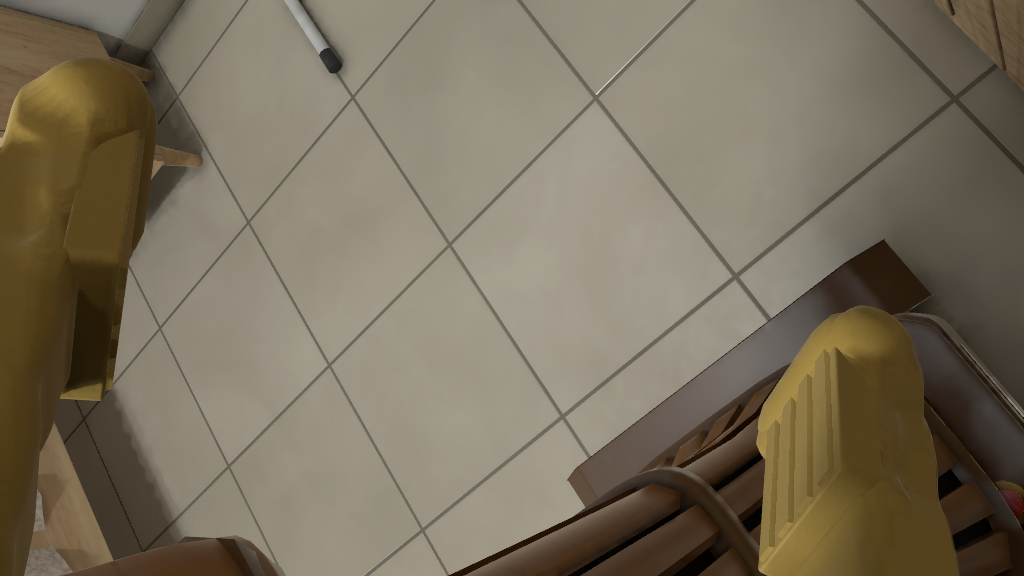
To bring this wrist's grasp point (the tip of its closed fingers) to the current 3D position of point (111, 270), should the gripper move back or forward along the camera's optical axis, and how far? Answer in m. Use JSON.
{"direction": "back", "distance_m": 0.044}

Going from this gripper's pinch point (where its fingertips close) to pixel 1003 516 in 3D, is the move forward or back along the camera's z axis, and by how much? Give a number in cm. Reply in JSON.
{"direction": "forward", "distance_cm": 75.5}

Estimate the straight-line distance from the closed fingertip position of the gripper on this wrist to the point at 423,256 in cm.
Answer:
142.7

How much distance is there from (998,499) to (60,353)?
0.99m

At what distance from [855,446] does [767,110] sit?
1.20m

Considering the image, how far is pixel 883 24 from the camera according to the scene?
1155mm

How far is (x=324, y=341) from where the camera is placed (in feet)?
5.50

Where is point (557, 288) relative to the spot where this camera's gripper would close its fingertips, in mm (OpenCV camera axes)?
(77, 4, 1275)

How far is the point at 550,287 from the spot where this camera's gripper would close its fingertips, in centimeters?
128.4

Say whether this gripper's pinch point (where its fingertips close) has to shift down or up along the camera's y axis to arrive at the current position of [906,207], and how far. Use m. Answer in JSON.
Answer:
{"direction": "up", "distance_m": 0.102}

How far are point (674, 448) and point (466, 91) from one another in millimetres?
742

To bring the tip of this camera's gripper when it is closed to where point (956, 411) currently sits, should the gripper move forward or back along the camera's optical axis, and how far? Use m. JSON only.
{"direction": "forward", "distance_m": 0.799}

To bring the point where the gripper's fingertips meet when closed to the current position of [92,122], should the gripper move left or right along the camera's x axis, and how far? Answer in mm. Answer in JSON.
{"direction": "left", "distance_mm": 48}

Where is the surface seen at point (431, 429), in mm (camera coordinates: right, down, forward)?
(-142, 250, 1543)

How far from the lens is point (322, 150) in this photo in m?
1.68

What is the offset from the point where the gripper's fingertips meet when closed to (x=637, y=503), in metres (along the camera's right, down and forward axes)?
(0.089, 0.150, 0.460)

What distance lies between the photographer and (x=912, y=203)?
44.71 inches

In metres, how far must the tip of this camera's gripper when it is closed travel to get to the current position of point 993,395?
0.94

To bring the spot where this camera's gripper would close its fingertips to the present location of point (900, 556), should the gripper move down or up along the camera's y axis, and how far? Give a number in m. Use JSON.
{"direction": "down", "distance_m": 0.033}

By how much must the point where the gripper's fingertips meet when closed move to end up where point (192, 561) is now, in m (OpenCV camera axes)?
(-0.102, 0.093, 0.151)
